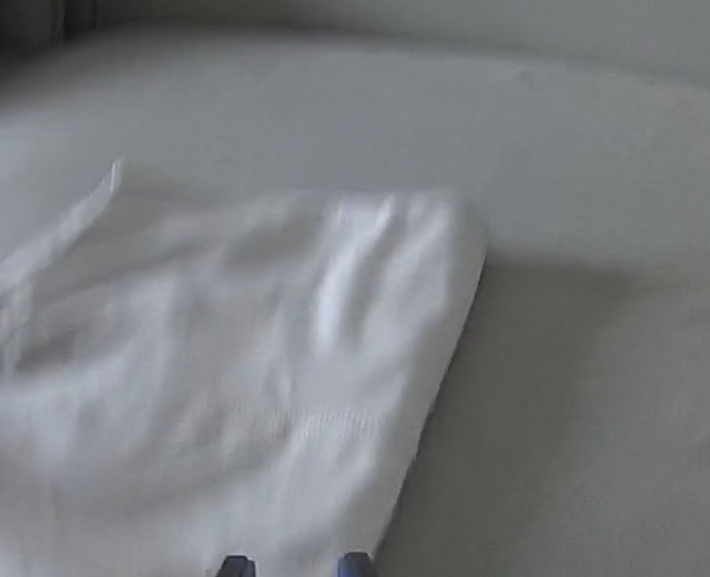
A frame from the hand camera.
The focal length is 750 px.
Check which of the spot at (367, 192) and the spot at (662, 413) is farther from the camera.
(A) the spot at (662, 413)
(B) the spot at (367, 192)
=> (B) the spot at (367, 192)
Please estimate how far the spot at (505, 370) lies from the spot at (232, 386).
(A) 6.3 inches
(B) 3.0 inches
(C) 4.4 inches
=> (C) 4.4 inches
Farther one, the spot at (232, 386) or the spot at (699, 470)?
(A) the spot at (699, 470)
(B) the spot at (232, 386)
=> (B) the spot at (232, 386)
